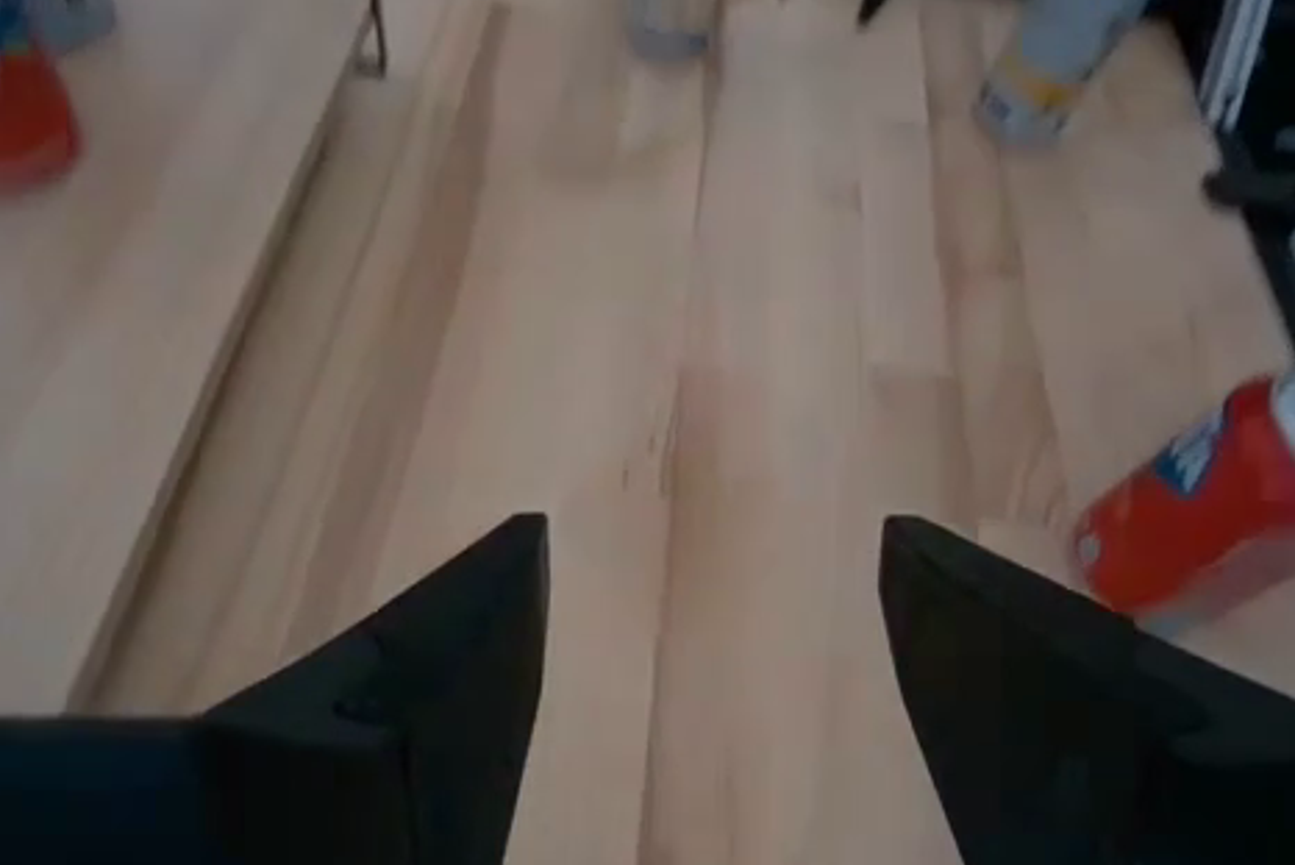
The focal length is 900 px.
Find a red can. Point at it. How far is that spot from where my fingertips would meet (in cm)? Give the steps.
Where the fingertips would meet: pixel (734, 567), depth ~ 11.0 cm
Red can: pixel (1285, 482), depth ~ 29.8 cm
Forward = object depth - fingertip depth = 29.8 - 11.0 = 18.8 cm
Right of the fingertips ~ 20.2 cm
Down from the fingertips ~ 0.5 cm
Straight-line distance = sqrt(forward**2 + right**2 + down**2) = sqrt(18.8**2 + 20.2**2 + 0.5**2) = 27.6 cm
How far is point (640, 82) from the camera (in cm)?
53.7
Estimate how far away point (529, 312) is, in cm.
43.2
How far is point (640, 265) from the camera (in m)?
0.46
